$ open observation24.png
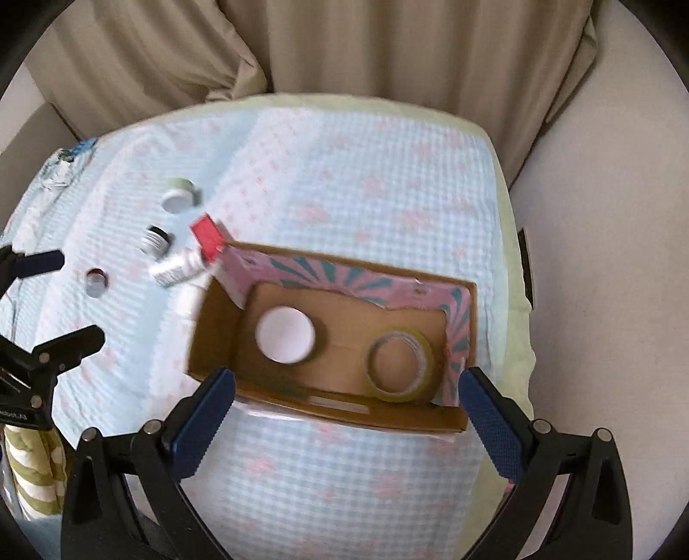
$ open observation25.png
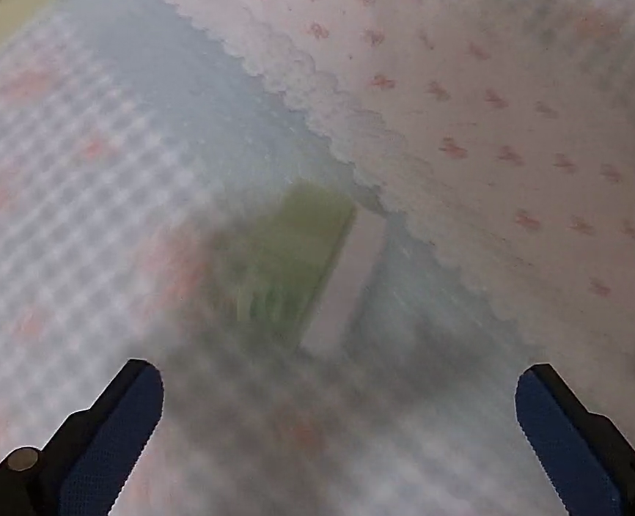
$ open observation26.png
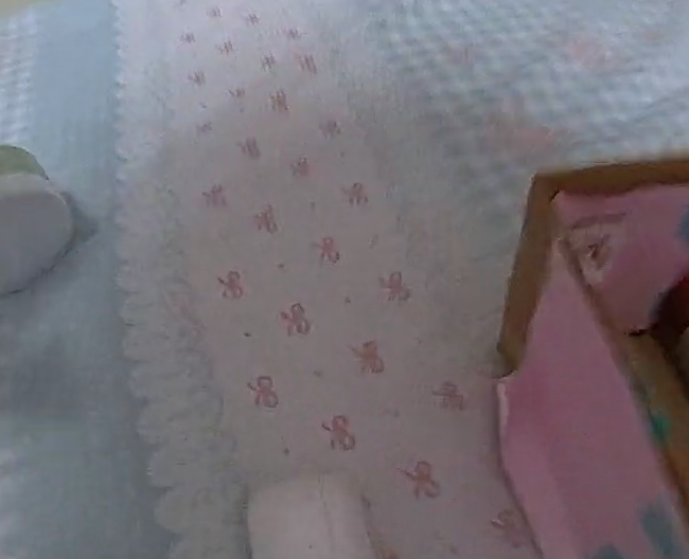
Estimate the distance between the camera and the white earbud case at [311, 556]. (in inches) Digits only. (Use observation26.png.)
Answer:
8.5
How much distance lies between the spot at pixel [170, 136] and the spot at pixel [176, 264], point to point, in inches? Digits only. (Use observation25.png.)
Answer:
3.1
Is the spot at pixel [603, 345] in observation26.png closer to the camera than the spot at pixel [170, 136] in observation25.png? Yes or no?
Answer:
Yes.
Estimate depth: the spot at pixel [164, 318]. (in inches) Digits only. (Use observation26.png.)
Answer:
11.4
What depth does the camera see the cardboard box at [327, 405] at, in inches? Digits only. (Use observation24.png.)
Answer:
10.0
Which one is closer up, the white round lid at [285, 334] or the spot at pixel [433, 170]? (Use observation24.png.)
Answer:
white round lid at [285, 334]
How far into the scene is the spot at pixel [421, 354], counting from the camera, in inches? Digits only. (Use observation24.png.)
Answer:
12.4
